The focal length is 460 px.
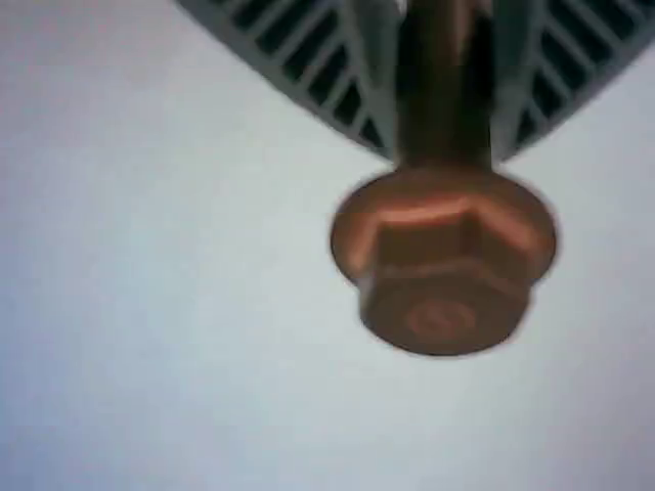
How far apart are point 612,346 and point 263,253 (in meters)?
0.164

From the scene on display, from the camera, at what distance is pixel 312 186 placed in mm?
214

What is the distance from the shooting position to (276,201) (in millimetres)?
218

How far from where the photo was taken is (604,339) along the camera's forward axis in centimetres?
20.8

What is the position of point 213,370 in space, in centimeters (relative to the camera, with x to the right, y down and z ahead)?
(-5.8, 6.4, 23.7)

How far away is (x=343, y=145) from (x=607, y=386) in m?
0.162

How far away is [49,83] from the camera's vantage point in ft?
0.728

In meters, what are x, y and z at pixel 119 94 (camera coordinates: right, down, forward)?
(-0.098, -0.071, 0.219)

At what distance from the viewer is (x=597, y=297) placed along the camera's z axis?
205 millimetres

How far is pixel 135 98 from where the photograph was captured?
8.58 inches

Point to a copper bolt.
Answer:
(445, 261)

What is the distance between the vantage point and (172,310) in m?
0.234

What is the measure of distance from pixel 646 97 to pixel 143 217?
0.750ft

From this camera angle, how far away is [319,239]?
8.59 inches
